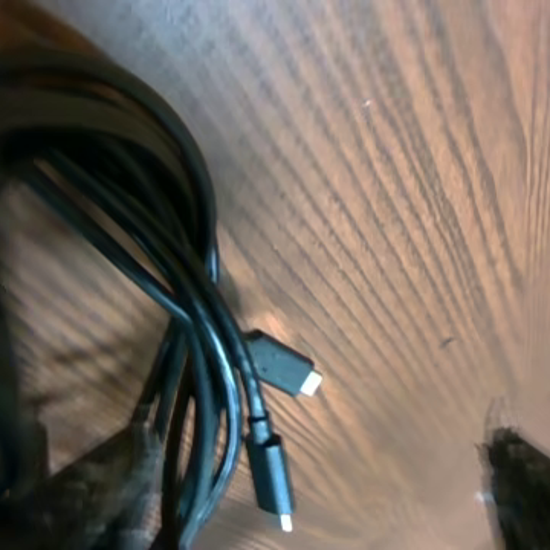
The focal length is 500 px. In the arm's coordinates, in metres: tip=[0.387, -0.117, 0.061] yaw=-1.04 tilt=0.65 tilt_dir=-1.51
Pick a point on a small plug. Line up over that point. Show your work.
Small plug: pixel (284, 367)
Spot straight below the gripper: (214, 298)
Offset right in the picture ≈ 0.027 m
Offset up in the picture ≈ -0.067 m
Picture right, in the arm's axes = (cos(yaw), sin(yaw)) = (cos(-1.04), sin(-1.04)) = (0.506, -0.862)
Picture up, in the arm's axes = (-sin(yaw), cos(yaw)) = (0.862, 0.506)
Move = offset right · picture right + offset up · picture up = 0.027 · (0.506, -0.862) + (-0.067) · (0.862, 0.506) = (-0.044, -0.057) m
New position = tip + move = (0.387, -0.117) + (-0.044, -0.057) = (0.343, -0.174) m
Distance to move = √((-0.044)² + (-0.057)²) = 0.072 m
Lined up before the move (within 0.02 m)? 0.072 ≥ 0.02, so no
